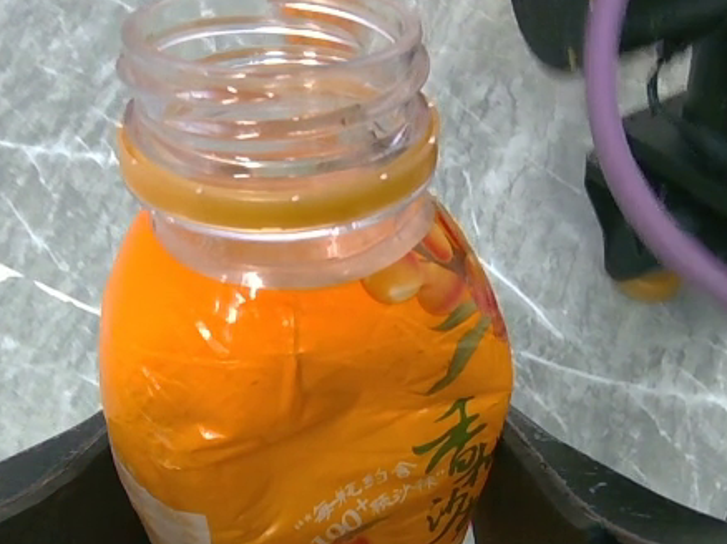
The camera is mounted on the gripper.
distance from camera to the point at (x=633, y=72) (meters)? ~0.439 meters
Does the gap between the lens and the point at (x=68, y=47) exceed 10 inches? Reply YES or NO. YES
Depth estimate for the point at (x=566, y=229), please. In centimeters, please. ~38.5 centimeters
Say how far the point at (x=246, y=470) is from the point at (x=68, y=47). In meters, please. ~0.465 meters
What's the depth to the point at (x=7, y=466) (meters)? ~0.090 meters
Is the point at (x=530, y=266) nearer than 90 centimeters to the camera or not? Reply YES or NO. YES
